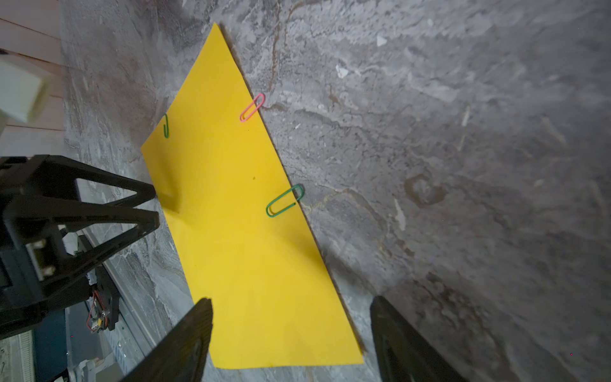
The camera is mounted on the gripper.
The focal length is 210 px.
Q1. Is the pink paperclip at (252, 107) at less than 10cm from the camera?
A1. no

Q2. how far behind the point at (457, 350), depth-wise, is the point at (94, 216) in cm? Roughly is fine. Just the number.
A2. 7

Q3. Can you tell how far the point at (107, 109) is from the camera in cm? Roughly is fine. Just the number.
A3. 29

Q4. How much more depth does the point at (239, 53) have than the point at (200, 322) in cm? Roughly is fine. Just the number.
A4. 6

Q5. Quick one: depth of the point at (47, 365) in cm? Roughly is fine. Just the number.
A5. 60

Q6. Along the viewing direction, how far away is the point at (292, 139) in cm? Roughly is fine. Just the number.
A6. 12

